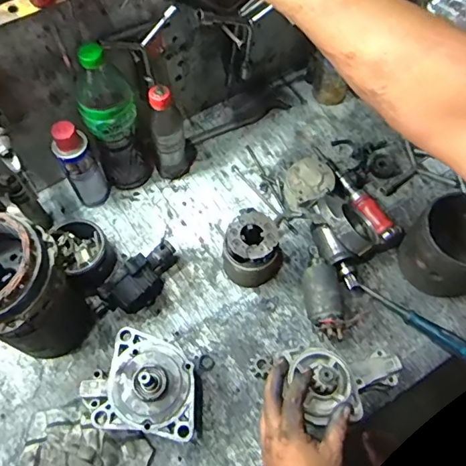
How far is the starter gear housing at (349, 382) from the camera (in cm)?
59.9
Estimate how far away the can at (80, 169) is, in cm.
71.8
